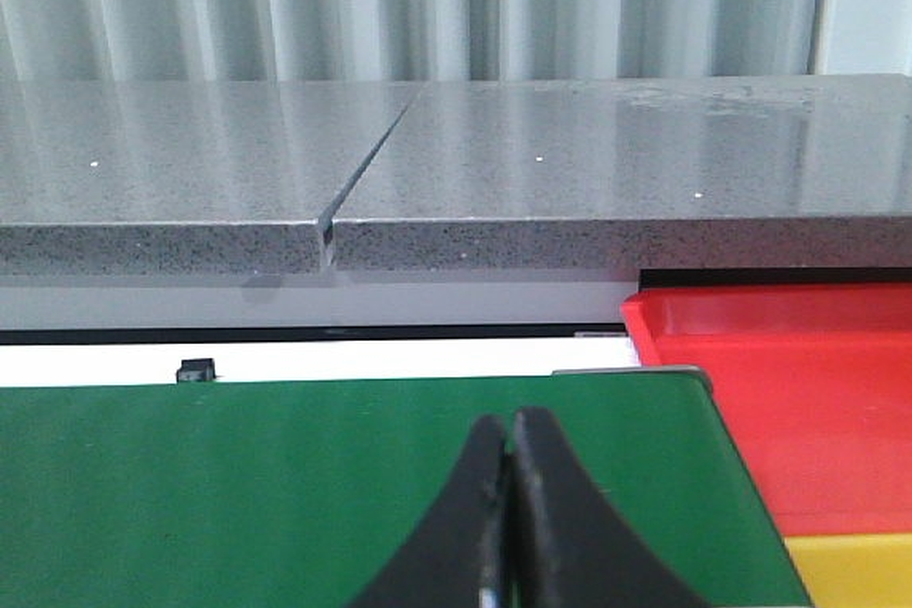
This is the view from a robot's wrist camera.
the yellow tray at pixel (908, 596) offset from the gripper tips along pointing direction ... 155 millimeters
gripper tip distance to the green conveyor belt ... 235 millimeters
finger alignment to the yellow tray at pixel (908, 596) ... 164 millimeters right and 173 millimeters down
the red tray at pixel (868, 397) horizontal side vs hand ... right
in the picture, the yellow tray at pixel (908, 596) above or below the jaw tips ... below
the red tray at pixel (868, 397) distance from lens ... 481 millimeters
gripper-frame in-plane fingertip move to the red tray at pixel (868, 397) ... 220 millimeters right and 176 millimeters down
